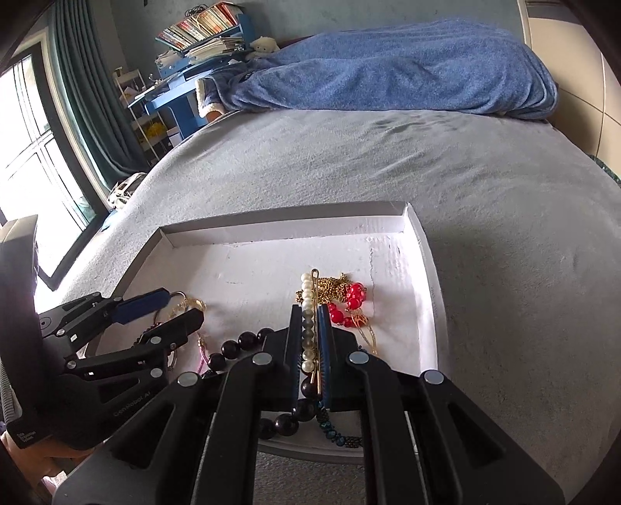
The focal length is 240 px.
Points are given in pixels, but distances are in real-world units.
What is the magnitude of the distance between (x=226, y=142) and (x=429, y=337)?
65.4cm

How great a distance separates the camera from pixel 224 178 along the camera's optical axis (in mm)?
405

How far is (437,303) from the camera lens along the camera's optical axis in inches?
4.92

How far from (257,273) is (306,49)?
108.3 centimetres

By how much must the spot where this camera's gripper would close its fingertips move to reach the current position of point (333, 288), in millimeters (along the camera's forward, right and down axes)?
(52, 18, -11)

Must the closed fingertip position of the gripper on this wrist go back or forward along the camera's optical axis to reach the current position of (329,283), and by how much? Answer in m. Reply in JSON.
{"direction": "forward", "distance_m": 0.057}

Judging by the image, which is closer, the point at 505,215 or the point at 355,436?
the point at 355,436

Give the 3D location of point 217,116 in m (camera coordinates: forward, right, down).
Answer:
(0.802, -0.363, -0.561)

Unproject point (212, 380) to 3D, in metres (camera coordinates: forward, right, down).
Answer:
(0.069, -0.033, 0.043)

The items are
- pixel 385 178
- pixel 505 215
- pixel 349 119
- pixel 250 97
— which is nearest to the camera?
pixel 505 215

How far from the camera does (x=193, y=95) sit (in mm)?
1454

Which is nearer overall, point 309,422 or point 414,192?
point 309,422

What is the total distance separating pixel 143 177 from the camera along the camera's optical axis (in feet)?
4.115

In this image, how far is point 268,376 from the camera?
71 millimetres

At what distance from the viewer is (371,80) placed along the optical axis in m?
0.596

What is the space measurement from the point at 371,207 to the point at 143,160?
2.107m

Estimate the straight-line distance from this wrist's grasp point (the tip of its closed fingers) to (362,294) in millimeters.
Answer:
52

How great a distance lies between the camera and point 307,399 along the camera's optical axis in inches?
4.77

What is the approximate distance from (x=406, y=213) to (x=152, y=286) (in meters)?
0.282

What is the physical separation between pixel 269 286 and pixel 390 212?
0.124 metres

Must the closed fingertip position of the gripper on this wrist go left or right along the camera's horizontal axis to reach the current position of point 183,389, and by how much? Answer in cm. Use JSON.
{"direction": "left", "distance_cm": 3.9}

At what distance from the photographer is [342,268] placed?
0.199 meters

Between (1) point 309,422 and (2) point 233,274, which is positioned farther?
(2) point 233,274

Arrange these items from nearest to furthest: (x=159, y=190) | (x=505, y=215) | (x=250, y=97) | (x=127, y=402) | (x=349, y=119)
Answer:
(x=127, y=402) → (x=505, y=215) → (x=159, y=190) → (x=349, y=119) → (x=250, y=97)

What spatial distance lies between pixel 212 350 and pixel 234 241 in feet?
0.406

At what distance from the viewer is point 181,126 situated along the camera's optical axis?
144.5cm

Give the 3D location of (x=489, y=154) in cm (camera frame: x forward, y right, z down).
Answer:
(30.8, 32.7, -18.1)
